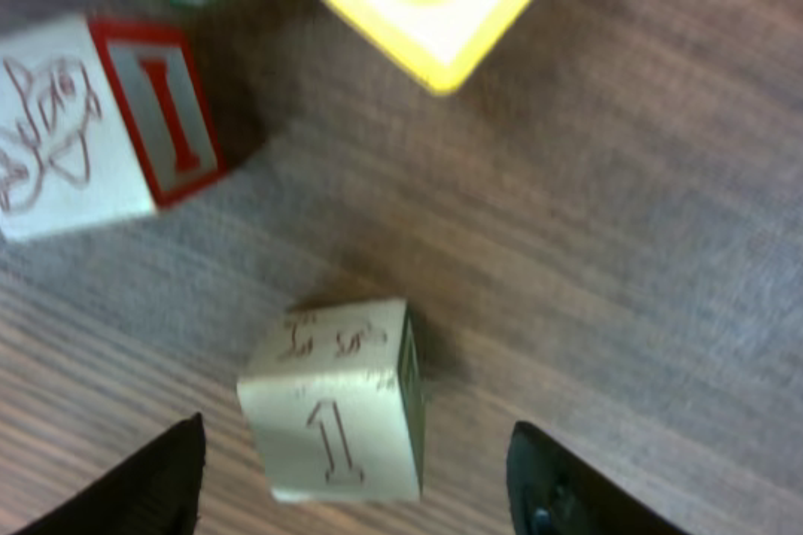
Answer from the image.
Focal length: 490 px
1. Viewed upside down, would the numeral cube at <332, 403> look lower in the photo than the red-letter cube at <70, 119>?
No.
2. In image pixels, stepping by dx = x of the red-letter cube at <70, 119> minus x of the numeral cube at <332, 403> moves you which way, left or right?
Left.
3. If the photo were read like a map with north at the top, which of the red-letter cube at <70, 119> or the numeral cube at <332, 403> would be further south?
The numeral cube.
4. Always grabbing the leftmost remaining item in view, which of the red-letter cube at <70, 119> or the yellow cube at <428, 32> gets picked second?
The yellow cube.
